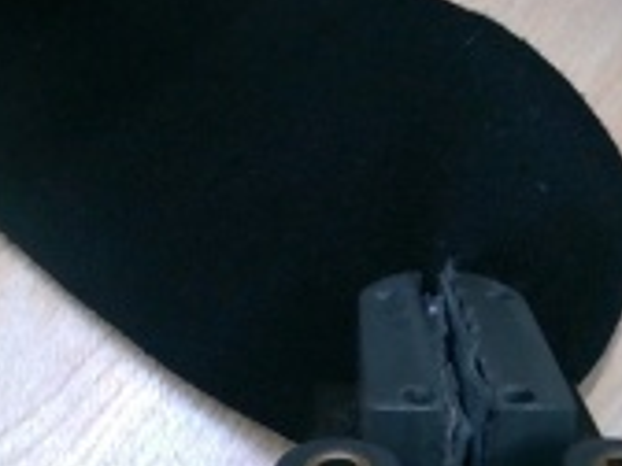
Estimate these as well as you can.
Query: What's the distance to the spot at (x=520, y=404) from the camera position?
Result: 7.5 centimetres
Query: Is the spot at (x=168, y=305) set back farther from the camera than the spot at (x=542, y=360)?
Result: yes
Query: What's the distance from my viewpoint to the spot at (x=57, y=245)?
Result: 13.0 centimetres
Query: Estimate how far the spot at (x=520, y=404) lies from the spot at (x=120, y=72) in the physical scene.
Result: 9.0 centimetres
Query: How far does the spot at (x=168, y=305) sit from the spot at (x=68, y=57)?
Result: 4.5 centimetres
